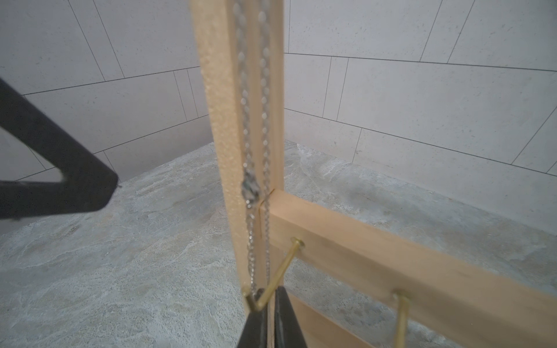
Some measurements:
### Specify the displacement of the fingertips to the jewelry display stand near 392,259, resolved along the gripper's left-right, up-down and forward-back axes. Reply in plain English.
Expressed in the hand's own frame, the displacement to the jewelry display stand near 392,259 is 4.1 cm to the right, 3.7 cm up and 1.3 cm back.

